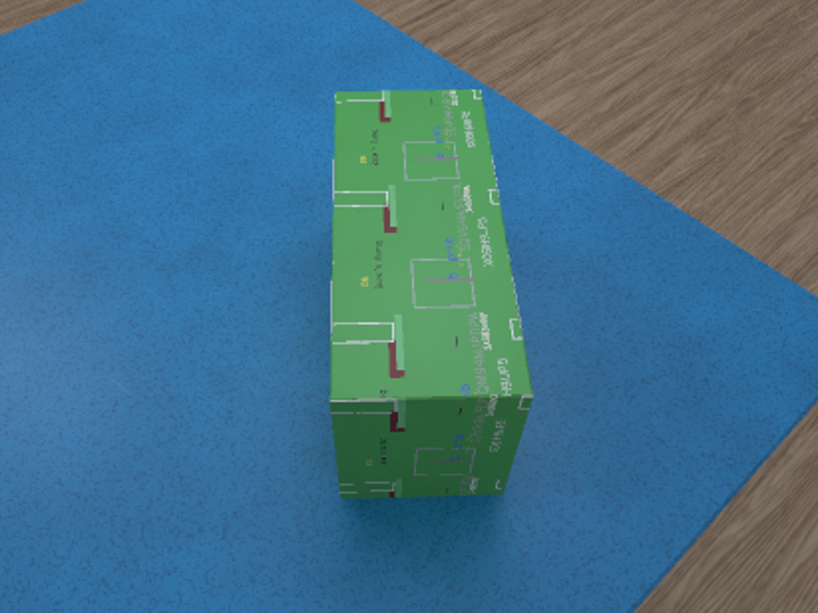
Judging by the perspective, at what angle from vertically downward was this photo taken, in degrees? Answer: 37
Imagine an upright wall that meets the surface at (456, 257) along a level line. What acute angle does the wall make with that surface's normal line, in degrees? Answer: 0
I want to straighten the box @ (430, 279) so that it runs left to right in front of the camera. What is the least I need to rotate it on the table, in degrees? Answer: 87
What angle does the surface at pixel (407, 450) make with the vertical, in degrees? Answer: 0
